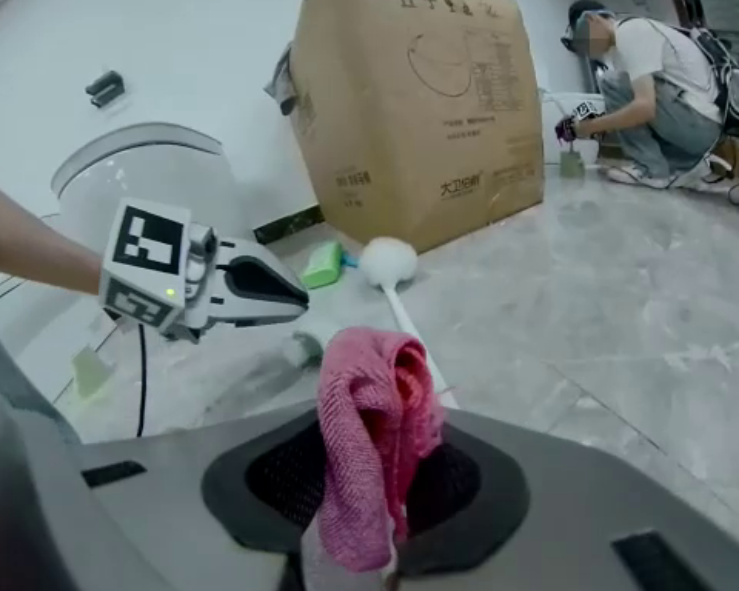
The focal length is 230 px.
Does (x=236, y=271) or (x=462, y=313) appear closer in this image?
(x=236, y=271)

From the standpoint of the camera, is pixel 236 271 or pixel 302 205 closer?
pixel 236 271

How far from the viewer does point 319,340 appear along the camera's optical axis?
0.29 meters

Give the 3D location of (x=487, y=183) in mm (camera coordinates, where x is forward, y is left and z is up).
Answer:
(486, -281, 266)

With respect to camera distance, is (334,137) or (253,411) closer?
(253,411)

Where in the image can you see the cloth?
(365, 427)

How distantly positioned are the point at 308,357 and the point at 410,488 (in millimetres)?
254

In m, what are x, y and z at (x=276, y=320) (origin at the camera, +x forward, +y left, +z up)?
(0.235, 0.098, -0.027)

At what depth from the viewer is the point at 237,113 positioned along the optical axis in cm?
80.2

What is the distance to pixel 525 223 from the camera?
513 millimetres

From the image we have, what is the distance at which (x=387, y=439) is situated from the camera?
0.09m

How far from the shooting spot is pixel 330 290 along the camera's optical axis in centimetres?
49.4

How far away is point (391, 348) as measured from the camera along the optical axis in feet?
0.31

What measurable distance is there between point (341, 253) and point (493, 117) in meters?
0.50

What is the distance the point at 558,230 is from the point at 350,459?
61.7 centimetres

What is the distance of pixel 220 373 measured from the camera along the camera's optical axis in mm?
352

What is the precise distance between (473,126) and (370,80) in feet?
0.79

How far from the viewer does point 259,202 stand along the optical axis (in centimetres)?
102.4
